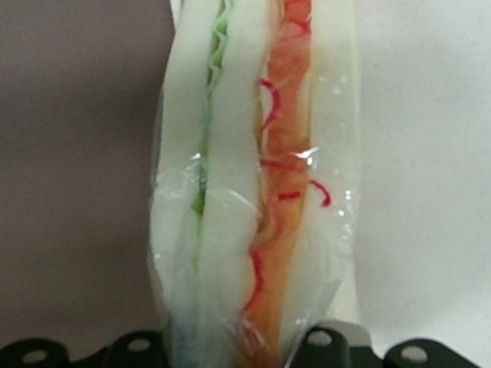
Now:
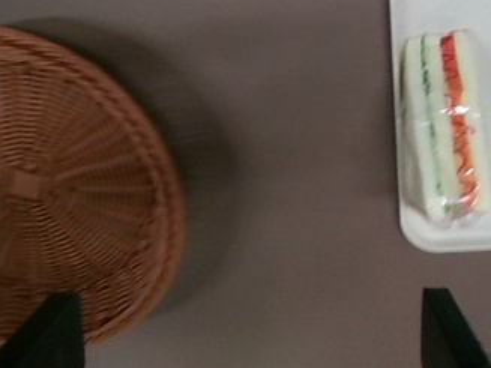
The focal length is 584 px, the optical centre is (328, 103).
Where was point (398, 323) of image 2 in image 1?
out of view
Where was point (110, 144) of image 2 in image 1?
out of view
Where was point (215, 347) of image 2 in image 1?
out of view
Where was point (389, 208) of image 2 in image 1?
hidden
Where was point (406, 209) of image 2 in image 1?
hidden
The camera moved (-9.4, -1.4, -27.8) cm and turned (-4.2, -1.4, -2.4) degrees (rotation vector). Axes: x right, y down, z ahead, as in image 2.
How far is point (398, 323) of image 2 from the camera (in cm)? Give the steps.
In image 1: out of view, so can't triangulate
Depth ≈ 55.3 cm
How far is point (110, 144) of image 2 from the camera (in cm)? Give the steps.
In image 1: out of view, so can't triangulate
Depth ≈ 48.8 cm
